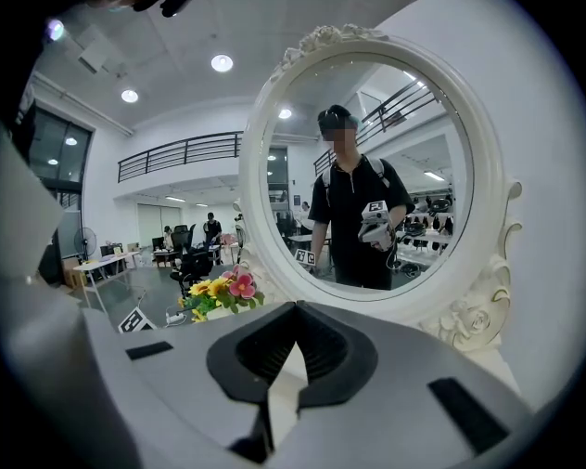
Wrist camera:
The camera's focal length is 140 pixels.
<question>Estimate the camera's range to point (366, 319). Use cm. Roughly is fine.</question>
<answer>7 centimetres or so.</answer>
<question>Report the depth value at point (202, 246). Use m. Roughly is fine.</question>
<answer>2.06 metres.</answer>
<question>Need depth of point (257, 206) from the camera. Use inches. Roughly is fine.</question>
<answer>I'd estimate 14 inches.</answer>
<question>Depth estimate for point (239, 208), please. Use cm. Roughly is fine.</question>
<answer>Looks like 37 centimetres.</answer>
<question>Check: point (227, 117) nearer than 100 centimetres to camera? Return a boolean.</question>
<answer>false</answer>
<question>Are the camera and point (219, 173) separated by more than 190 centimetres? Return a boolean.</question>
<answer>true</answer>
